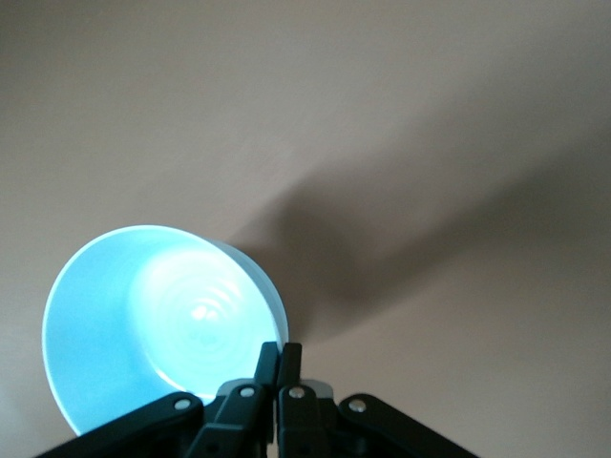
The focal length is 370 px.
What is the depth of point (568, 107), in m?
0.233
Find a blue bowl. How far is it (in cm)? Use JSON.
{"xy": [158, 310], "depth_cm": 21.0}
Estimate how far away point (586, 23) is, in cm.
22.0
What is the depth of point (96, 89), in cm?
30.7
